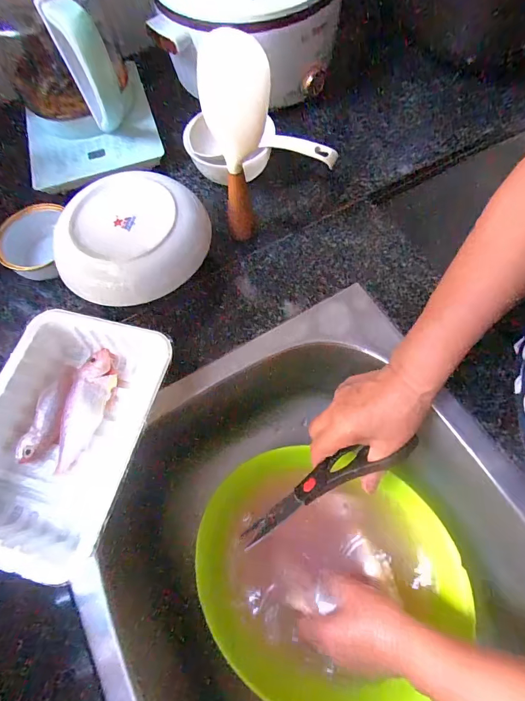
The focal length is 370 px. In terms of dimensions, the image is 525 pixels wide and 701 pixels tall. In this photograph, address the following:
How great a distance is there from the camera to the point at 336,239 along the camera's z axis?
0.473 meters

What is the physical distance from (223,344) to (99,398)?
5.66 inches

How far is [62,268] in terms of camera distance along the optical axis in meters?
0.397

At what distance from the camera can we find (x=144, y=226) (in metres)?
0.392

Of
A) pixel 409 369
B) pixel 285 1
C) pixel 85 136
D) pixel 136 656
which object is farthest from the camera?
pixel 85 136

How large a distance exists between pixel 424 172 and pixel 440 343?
0.317 meters

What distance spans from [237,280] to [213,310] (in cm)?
5.0

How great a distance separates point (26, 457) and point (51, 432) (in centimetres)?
3.0

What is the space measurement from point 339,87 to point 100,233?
0.417 meters

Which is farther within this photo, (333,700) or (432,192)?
(432,192)

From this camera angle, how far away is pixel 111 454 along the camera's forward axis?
0.382 meters

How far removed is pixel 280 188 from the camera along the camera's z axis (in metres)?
0.498

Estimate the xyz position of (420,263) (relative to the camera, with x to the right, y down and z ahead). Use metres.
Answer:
(0.194, -0.106, 0.455)

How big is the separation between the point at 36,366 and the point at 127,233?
17.5cm

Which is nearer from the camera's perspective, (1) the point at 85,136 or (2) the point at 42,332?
(2) the point at 42,332

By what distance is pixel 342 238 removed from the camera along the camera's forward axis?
474 mm

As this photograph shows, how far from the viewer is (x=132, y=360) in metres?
0.397

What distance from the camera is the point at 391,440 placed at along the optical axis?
0.340 m

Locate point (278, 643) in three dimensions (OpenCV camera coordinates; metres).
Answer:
(0.017, 0.313, 0.397)

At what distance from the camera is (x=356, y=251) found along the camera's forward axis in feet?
1.529

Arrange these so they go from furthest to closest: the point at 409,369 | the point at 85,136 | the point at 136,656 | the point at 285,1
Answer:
the point at 85,136 → the point at 285,1 → the point at 136,656 → the point at 409,369

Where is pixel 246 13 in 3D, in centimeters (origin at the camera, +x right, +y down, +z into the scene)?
(-2.0, -41.4, 45.6)

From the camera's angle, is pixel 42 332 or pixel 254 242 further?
pixel 254 242
